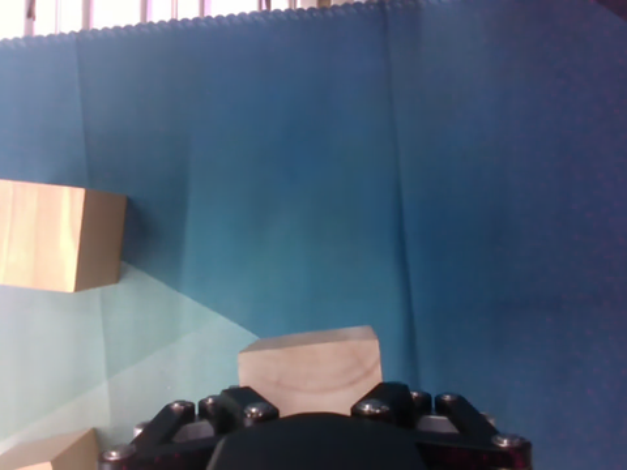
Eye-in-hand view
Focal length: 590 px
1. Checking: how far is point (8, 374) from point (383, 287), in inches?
About 10.2 inches apart.
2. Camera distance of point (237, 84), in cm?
Around 39.4 centimeters.
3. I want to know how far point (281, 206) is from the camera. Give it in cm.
Maybe 39.3 centimeters.
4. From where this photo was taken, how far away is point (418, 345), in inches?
Estimated at 15.3 inches.
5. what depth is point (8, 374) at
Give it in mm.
Approximately 404 millimeters.
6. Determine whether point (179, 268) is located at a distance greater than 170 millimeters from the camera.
Yes
